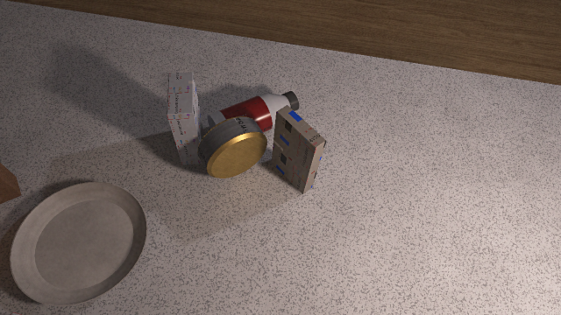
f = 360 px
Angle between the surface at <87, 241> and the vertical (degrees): 90
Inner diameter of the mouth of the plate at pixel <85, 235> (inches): 5.6
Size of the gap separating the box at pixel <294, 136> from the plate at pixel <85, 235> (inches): 6.8
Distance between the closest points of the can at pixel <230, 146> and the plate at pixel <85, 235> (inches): 3.4
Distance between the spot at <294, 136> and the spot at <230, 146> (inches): 3.0
